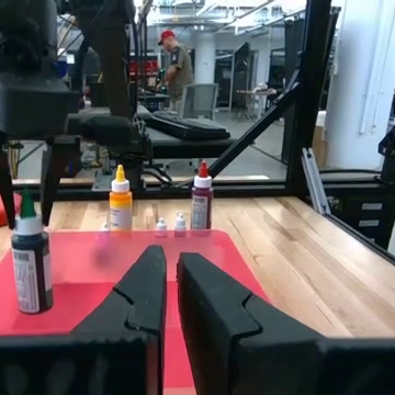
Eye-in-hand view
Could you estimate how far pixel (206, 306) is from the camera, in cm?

7.6 centimetres

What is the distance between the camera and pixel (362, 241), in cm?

63.3 centimetres

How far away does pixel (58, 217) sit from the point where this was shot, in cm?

69.2 centimetres

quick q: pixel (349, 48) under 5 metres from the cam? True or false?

true

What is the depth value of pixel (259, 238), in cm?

62.3 centimetres

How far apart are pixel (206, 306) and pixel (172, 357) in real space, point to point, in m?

0.282 metres

